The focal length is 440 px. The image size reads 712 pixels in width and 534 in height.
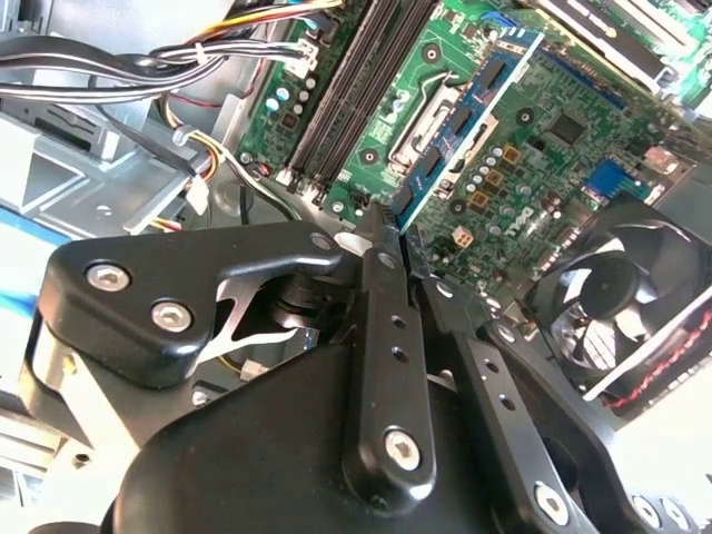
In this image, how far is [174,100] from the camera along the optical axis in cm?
29.8

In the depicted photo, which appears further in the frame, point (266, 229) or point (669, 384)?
point (669, 384)

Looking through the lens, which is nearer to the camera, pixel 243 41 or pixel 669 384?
pixel 669 384

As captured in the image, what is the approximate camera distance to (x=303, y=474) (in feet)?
0.207

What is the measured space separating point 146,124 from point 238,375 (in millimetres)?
175

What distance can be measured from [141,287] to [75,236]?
122 millimetres

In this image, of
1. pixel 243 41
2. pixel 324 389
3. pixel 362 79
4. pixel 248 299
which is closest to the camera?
pixel 324 389

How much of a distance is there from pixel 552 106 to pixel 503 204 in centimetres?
7.2

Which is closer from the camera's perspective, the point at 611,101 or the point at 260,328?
the point at 260,328

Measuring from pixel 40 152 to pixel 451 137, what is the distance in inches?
7.26

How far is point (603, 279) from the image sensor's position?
0.801ft

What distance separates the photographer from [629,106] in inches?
10.81

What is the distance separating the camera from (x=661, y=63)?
0.692ft

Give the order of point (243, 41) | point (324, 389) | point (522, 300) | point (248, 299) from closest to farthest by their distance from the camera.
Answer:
point (324, 389) < point (248, 299) < point (243, 41) < point (522, 300)

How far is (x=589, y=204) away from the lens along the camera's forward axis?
0.317 metres

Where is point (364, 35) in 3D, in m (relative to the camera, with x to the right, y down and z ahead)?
(0.006, -0.134, 0.258)

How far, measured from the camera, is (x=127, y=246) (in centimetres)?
8.3

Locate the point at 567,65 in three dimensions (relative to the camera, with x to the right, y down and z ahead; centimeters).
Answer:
(13.4, -12.4, 27.4)

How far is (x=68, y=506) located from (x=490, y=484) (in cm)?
48.0

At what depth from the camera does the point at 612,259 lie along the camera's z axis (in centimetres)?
24.5

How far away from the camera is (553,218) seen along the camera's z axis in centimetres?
32.5

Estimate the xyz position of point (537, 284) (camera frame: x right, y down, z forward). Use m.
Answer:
(0.121, 0.014, 0.291)

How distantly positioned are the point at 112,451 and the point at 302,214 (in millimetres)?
273
